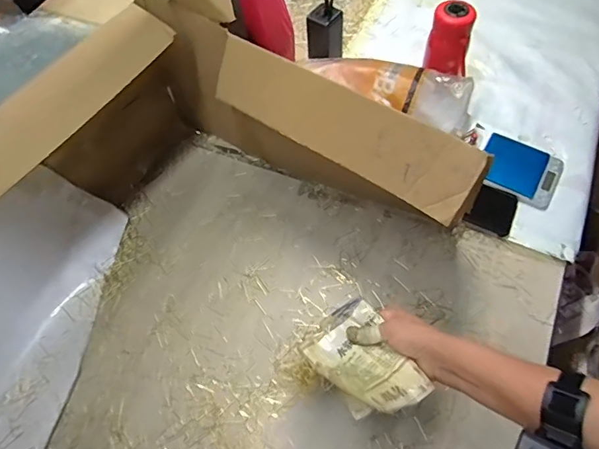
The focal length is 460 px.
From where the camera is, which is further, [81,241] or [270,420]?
[81,241]

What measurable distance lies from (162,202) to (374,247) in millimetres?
367

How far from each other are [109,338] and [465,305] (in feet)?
1.698

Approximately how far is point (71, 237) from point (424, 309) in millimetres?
552

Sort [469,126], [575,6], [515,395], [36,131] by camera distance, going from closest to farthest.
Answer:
[515,395], [36,131], [469,126], [575,6]

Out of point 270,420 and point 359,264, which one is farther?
point 359,264

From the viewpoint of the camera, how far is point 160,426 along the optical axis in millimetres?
615

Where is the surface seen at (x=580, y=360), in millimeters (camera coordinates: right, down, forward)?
(637, 307, 1045)

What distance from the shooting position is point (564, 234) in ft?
2.317

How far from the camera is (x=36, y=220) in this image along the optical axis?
2.257 ft

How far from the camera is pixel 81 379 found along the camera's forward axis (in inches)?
25.70

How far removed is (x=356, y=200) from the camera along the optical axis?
0.764m

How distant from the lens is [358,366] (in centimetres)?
51.2

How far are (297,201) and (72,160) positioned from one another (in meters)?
0.359

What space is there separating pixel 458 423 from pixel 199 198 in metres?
0.518

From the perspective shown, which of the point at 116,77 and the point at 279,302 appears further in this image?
the point at 279,302

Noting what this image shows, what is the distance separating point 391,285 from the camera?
0.686m

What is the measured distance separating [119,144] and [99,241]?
0.539 feet

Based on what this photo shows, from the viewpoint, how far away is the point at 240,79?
0.595 meters

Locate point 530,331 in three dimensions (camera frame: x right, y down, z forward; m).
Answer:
(0.318, 0.147, 0.635)

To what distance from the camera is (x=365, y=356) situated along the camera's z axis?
1.727 feet

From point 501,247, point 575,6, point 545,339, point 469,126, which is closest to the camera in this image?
point 545,339

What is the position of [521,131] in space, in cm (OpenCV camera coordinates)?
(39.1, -16.4, 79.8)
